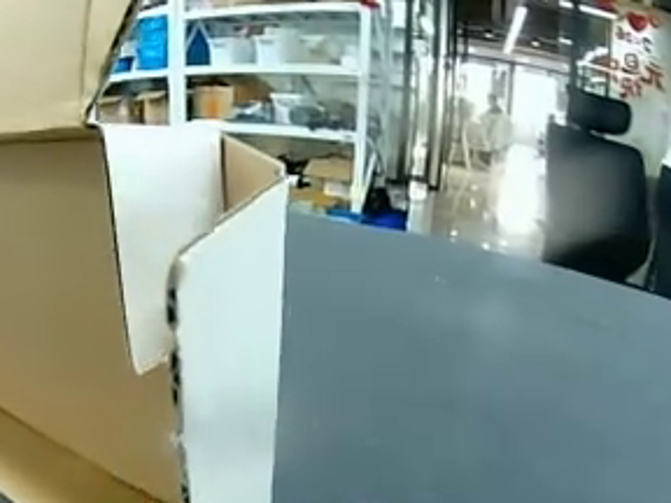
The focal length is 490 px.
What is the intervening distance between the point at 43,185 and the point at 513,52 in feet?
13.861

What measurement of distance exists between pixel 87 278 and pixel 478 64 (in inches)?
171.59

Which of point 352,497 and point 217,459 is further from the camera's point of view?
point 352,497

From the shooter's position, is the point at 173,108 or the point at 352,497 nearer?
the point at 352,497

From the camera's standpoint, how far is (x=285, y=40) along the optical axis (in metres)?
2.605

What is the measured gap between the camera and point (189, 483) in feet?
0.199

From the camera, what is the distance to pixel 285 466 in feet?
0.626

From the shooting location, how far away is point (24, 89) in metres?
0.078

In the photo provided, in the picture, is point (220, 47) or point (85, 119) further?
point (220, 47)

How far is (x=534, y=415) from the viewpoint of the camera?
0.798 ft

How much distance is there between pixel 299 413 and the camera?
22.9cm

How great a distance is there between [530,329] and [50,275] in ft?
1.052

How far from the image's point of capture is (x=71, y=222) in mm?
137

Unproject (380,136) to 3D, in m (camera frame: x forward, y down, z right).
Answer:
(2.690, -0.645, 0.262)

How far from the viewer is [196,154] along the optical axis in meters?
0.096

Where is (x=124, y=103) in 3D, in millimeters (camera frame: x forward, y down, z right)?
(3023, -1059, -1370)

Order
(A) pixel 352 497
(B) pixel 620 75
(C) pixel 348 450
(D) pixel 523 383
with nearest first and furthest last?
(A) pixel 352 497
(C) pixel 348 450
(D) pixel 523 383
(B) pixel 620 75

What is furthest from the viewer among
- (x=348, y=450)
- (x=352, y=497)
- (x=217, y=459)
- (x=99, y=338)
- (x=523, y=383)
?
(x=523, y=383)

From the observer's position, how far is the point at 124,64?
292.5 centimetres

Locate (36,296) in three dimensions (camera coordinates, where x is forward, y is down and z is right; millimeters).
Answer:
(156, 13, -109)

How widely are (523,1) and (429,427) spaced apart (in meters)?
4.197

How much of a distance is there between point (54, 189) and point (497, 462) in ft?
0.698

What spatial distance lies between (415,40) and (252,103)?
1.010m
